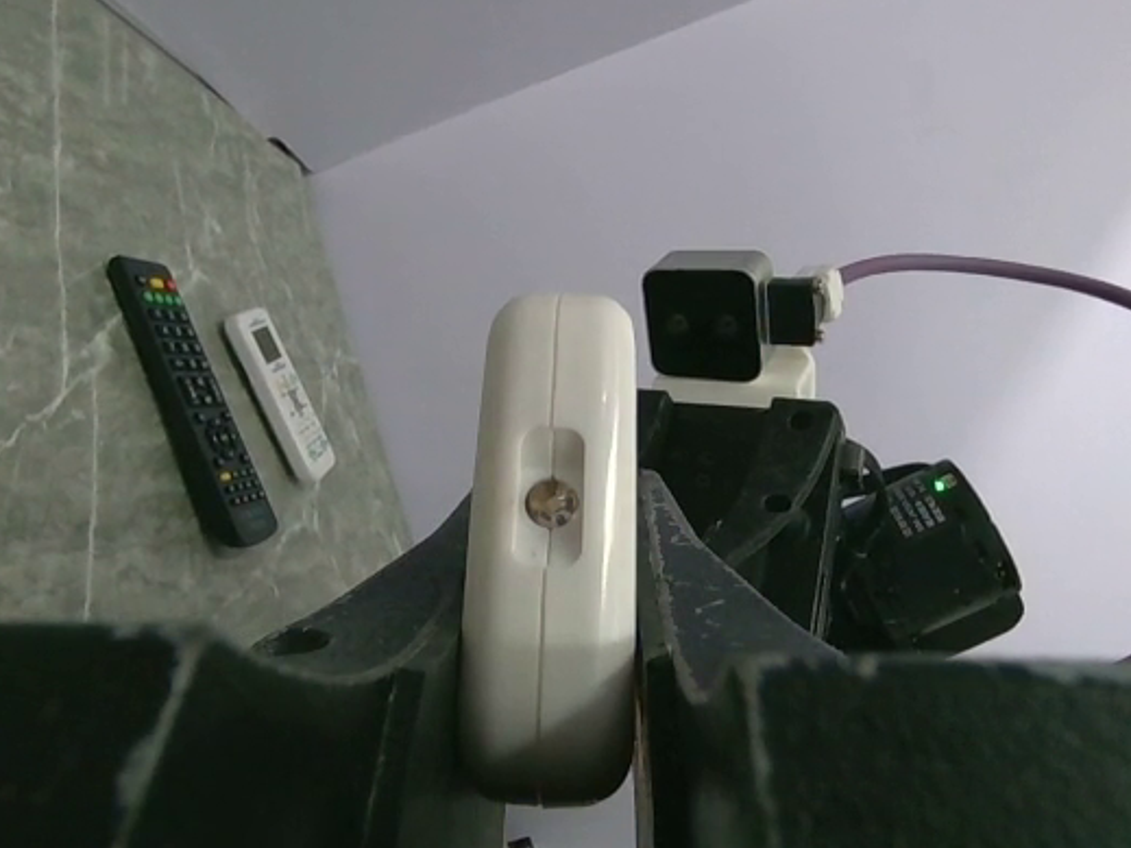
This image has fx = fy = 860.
**Question:** The long black remote: how long in cm?
**Answer:** 18.4

**Question:** Test: the long black remote width greater than 6.6 cm? Write 1 for yes and 0 for no.
**Answer:** 0

**Question:** Which is further off, the remote control @ (251, 334) or the long black remote?
**Answer:** remote control

